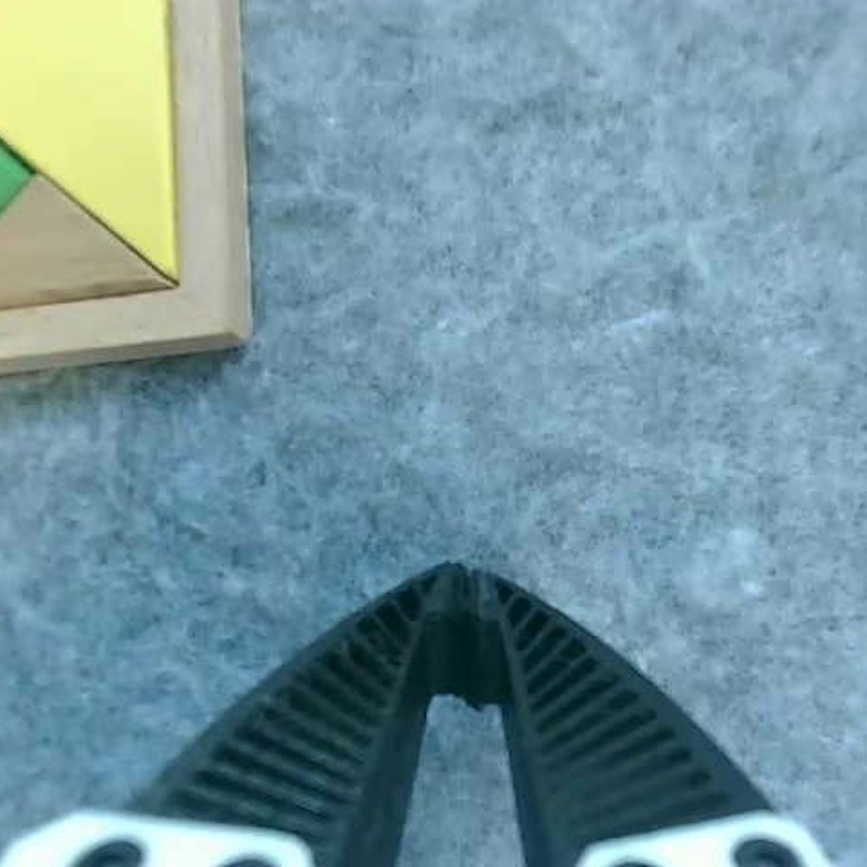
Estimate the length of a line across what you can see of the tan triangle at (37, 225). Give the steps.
True span: about 2.4 cm
Edges: (31, 178), (47, 304)
Span in the image = sqrt((47 - 31)^2 + (304 - 178)^2) = 127 px
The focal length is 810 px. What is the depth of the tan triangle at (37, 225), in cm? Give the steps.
Distance = focal length * true span / span in the image = 810 * 2.4 / 127 = 15.3 cm
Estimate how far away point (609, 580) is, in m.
0.135
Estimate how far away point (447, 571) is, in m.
0.123
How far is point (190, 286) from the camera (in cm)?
14.2
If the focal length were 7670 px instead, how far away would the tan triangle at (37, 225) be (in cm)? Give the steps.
Distance = focal length * true span / span in the image = 7670 * 2.4 / 127 = 144.9 cm
